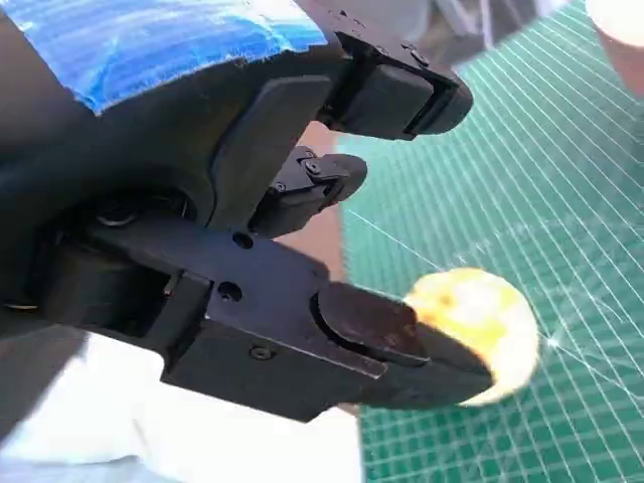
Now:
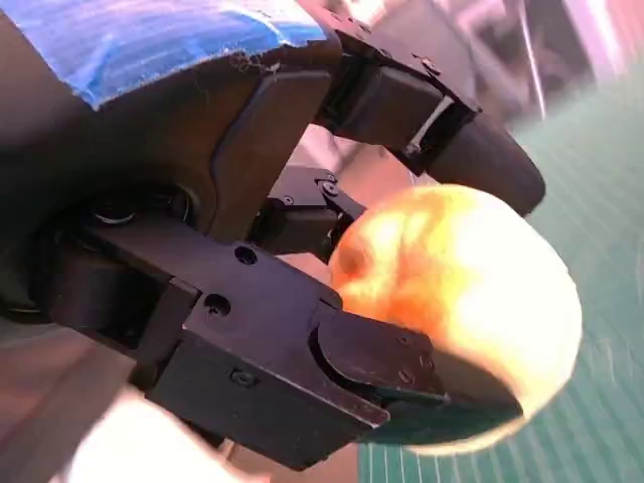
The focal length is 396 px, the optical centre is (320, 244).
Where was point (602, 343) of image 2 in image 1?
[519, 225]
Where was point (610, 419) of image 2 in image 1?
[518, 266]
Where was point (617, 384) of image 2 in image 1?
[525, 247]
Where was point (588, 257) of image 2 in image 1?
[517, 170]
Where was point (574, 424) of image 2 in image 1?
[497, 272]
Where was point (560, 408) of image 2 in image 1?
[491, 264]
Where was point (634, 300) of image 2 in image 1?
[542, 197]
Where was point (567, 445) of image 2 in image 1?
hidden
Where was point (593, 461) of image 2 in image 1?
hidden
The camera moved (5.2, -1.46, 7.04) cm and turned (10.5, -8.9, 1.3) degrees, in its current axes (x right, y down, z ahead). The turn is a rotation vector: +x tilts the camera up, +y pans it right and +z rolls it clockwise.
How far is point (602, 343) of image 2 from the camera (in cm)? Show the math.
Same point in image 1: (519, 225)
Lens distortion: small
Without the rotation = (519, 225) rotated by (-10.5, 8.9, -1.3) degrees = (606, 294)
Parallax in y = 294 - 343 = -49 px
Pixels from centre = 294 - 244 = 50 px
Depth = (focal length * move down - pixels from centre * move ahead) / parallax = (396 * (-1.46) - 50 * 7.04) / (-49) = (-578.16 - 352) / (-49) = -930.16 / (-49) = 19.0 cm
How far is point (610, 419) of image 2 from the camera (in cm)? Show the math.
Same point in image 1: (518, 266)
Lens distortion: small
Without the rotation = (518, 266) rotated by (-10.5, 8.9, -1.3) degrees = (611, 341)
Parallax in y = 341 - 419 = -78 px
Pixels from centre = 341 - 244 = 97 px
Depth = (focal length * move down - pixels from centre * move ahead) / parallax = (396 * (-1.46) - 97 * 7.04) / (-78) = (-578.16 - 682.88) / (-78) = -1261.04 / (-78) = 16.2 cm
